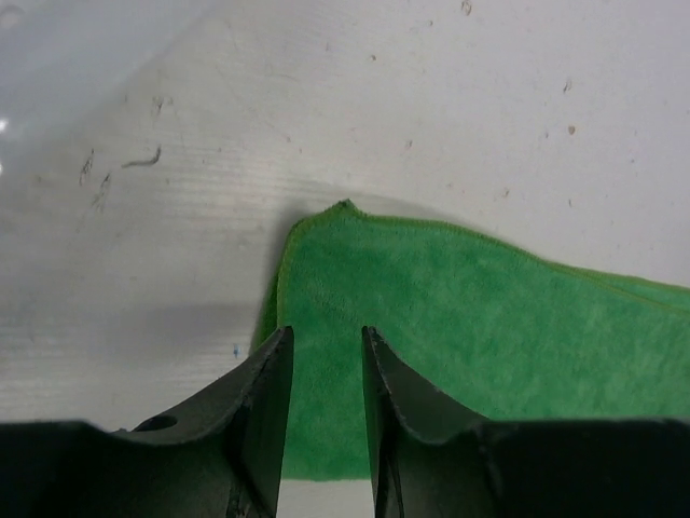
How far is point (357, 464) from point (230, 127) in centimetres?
18.2

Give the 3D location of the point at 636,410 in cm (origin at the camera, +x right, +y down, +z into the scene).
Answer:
(23.7, 12.3, 34.6)

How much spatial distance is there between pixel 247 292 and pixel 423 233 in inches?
3.85

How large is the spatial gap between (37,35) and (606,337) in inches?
14.65

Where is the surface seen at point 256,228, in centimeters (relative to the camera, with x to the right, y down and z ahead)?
(-4.3, -1.5, 18.9)

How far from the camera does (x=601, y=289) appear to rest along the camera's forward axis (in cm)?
30.4

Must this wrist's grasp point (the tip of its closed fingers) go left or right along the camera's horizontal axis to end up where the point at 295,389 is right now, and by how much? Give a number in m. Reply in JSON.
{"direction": "left", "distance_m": 0.019}

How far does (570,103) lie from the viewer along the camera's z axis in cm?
26.8

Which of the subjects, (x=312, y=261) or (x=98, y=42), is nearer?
(x=98, y=42)

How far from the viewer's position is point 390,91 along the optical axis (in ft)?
0.69

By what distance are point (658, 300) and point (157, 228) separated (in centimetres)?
37.2

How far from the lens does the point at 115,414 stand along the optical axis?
0.566ft

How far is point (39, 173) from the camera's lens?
15.1 centimetres

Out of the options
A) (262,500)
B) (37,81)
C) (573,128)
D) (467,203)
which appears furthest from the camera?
(573,128)

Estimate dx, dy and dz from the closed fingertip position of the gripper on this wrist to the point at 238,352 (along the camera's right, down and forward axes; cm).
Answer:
(-4.4, 1.7, 4.4)

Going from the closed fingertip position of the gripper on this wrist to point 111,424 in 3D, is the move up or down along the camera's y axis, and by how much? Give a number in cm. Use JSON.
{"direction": "down", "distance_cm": 4.3}

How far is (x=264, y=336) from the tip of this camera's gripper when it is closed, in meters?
0.06

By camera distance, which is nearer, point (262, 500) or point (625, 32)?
point (262, 500)

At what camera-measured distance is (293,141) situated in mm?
192

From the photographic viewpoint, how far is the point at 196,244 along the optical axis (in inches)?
7.03

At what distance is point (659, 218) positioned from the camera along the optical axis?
32.8 cm

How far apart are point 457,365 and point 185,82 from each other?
20.5 centimetres

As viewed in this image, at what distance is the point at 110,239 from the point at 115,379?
5.8cm

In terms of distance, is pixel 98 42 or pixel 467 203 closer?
pixel 98 42

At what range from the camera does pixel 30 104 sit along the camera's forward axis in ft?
0.48

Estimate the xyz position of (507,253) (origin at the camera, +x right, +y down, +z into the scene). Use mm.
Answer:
(95, -6, 257)

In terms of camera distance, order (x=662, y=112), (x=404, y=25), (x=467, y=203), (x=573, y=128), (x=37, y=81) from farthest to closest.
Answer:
(x=662, y=112) > (x=573, y=128) > (x=467, y=203) > (x=404, y=25) > (x=37, y=81)
